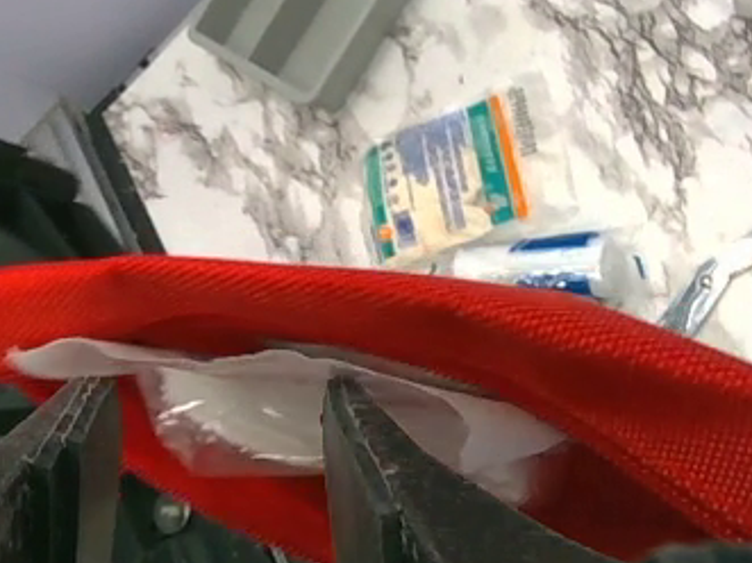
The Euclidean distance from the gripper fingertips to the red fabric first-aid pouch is 3 in.
